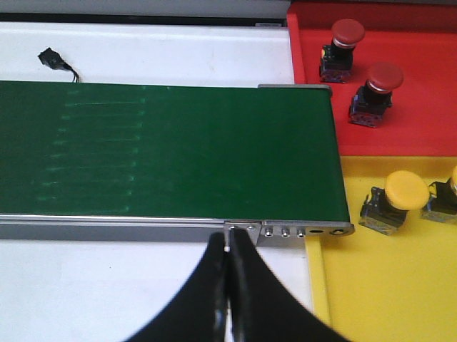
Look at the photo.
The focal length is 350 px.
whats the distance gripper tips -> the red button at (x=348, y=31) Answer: 36.2 cm
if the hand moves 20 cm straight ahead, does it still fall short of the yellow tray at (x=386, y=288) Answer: No
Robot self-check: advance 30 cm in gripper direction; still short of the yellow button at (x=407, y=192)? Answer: No
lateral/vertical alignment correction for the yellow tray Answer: Right 15.0 cm; down 15.9 cm
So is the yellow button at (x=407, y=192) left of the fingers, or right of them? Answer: Right
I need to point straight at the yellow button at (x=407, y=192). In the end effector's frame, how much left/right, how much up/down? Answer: Right 15.3 cm; down 5.8 cm
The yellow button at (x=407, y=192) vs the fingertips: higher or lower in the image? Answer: Higher
